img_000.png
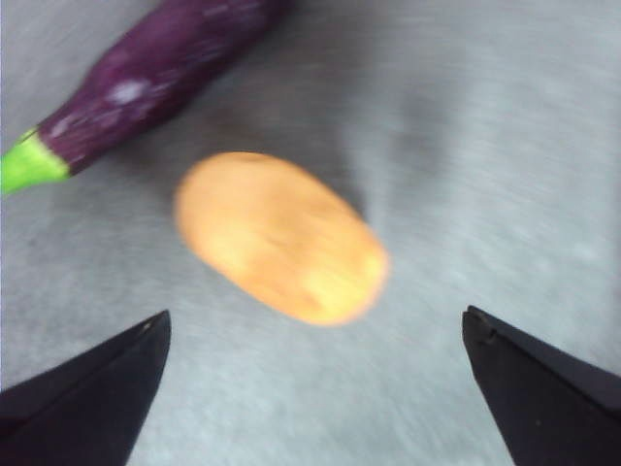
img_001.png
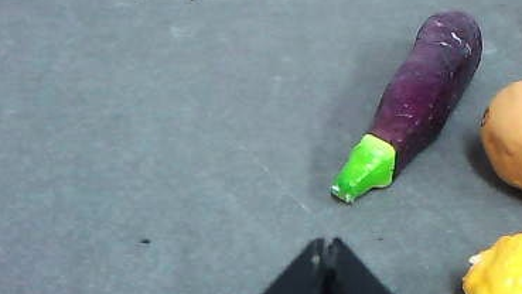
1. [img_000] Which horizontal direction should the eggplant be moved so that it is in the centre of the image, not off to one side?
Right.
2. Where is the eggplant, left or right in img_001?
Right.
